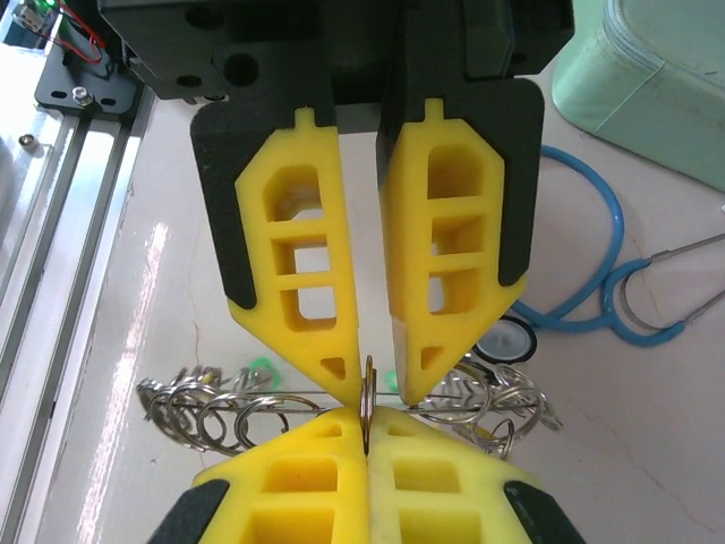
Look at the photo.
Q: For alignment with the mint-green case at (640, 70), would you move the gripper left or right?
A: Right.
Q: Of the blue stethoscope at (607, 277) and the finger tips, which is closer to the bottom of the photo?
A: The finger tips.
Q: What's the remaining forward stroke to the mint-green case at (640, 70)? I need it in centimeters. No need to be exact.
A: 30 centimeters.
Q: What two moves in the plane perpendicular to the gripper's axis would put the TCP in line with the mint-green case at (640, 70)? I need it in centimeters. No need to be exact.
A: Right by 21 centimeters / up by 6 centimeters.
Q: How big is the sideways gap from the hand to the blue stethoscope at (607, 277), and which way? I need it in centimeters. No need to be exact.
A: Right by 19 centimeters.
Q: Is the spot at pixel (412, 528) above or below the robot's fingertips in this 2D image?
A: Below.
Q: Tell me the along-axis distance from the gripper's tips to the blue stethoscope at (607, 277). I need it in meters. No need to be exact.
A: 0.25 meters.
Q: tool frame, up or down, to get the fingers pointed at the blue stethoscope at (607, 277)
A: Down.
